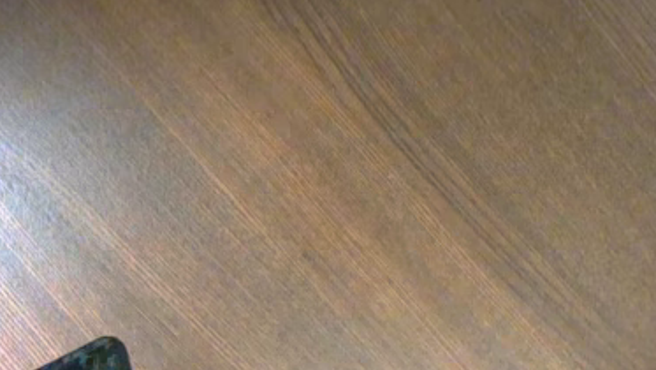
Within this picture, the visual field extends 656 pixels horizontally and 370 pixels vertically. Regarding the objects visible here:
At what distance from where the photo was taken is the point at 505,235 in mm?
394

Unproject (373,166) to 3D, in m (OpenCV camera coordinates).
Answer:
(0.033, -0.013, 0.398)

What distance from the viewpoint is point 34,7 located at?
40.7 cm

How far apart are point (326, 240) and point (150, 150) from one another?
0.131 metres

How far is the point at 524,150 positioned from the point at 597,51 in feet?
0.303

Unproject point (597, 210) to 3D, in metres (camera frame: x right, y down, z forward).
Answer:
(0.196, 0.019, 0.392)

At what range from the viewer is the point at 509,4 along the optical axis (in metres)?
0.397

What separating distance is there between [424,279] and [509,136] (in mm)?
118

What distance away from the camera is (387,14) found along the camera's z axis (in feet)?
1.310

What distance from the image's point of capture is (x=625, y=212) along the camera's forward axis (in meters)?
0.391

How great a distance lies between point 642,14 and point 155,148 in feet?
1.188

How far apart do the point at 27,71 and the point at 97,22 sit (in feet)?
0.180

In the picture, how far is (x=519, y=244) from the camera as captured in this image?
0.394m

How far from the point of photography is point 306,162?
399 mm

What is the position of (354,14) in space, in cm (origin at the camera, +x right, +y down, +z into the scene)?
(1.9, -11.9, 40.0)

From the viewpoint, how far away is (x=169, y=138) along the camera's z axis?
40.3 centimetres

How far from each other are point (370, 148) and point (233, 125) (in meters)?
0.094

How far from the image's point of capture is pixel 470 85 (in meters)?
0.397
